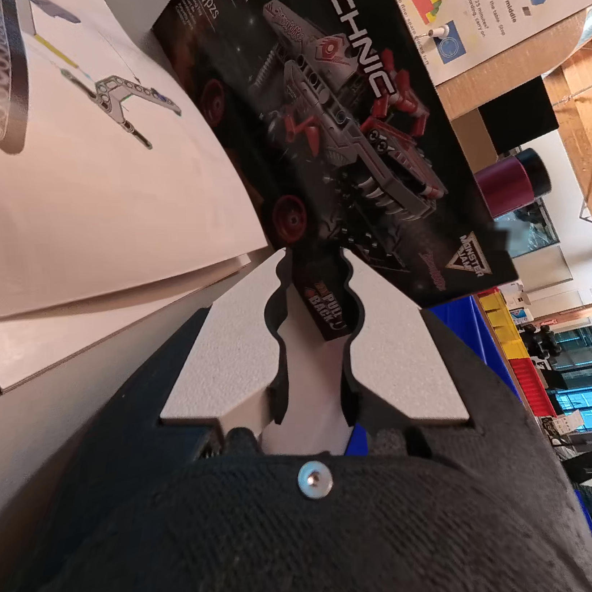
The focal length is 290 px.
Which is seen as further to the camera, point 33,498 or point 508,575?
point 33,498

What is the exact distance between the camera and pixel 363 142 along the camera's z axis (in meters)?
0.168

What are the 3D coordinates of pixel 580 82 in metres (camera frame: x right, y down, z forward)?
(4.510, -3.386, 4.066)

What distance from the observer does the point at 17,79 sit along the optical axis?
0.090 meters

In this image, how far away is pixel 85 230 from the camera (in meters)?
0.103

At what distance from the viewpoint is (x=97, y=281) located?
11.0cm

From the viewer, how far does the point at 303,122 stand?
17.8 cm

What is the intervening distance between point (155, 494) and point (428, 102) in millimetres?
194

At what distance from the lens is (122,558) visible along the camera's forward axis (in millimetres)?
46

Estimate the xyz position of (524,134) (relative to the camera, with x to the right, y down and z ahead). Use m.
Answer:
(0.951, -0.672, 1.099)

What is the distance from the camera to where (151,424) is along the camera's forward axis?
6.6cm

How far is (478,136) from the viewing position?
119.9 centimetres

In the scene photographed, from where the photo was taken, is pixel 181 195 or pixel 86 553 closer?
pixel 86 553

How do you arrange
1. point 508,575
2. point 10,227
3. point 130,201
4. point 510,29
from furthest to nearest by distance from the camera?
point 510,29, point 130,201, point 10,227, point 508,575

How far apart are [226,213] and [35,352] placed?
105mm

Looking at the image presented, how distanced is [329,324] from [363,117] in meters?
0.145

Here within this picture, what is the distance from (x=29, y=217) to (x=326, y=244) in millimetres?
154
